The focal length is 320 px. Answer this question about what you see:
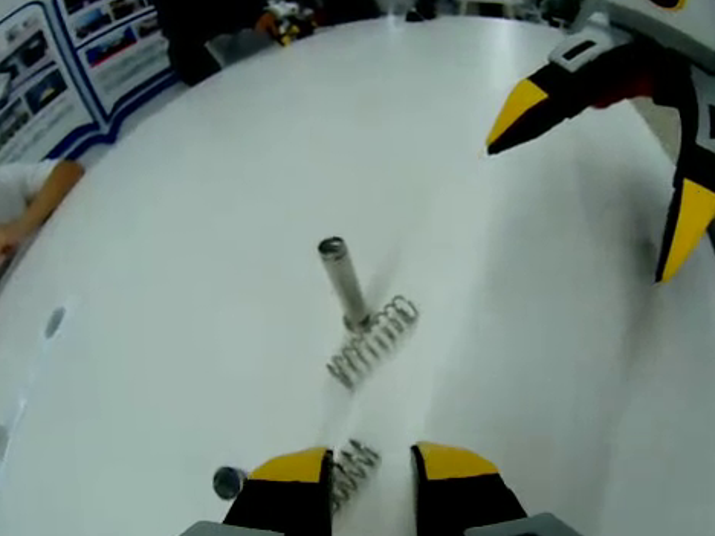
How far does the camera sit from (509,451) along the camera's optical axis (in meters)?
0.11

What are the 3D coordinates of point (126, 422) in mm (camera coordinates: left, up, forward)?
(151, -95, 152)

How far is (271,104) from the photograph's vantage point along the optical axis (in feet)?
1.50

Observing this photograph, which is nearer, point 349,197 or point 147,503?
point 147,503

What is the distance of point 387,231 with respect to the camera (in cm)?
21.1

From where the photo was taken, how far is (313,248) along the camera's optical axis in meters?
0.21

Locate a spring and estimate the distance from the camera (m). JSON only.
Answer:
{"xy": [355, 469], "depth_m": 0.118}

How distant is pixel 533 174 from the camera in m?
0.23

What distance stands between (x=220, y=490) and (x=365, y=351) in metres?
0.10

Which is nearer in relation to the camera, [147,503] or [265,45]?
[147,503]

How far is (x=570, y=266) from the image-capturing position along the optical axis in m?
0.17

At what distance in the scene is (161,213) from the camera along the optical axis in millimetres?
306

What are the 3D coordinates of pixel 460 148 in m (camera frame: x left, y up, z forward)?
(-0.090, 0.107, 0.264)

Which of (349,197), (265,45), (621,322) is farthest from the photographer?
(265,45)

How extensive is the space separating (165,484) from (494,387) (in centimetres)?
18.0

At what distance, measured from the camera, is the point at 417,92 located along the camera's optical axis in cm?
37.4

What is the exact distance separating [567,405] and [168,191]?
422 millimetres

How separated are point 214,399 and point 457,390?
0.418 feet
